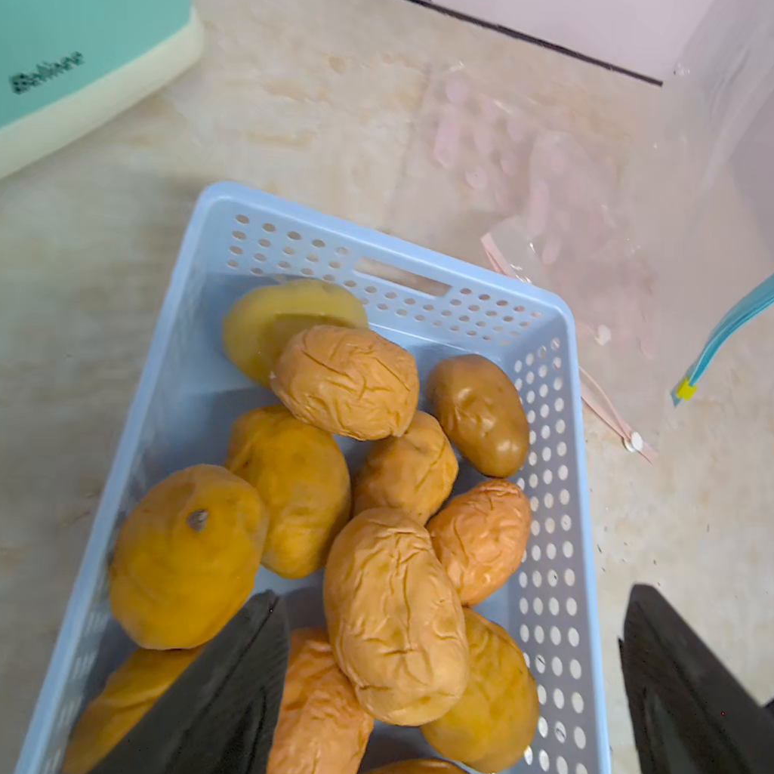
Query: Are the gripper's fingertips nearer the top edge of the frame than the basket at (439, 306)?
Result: no
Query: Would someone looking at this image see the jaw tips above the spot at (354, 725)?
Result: yes
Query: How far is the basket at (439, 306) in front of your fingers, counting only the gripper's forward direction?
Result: 27.5 centimetres
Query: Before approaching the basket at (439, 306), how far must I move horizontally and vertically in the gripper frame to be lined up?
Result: 0.6 centimetres to the left / 6.2 centimetres down
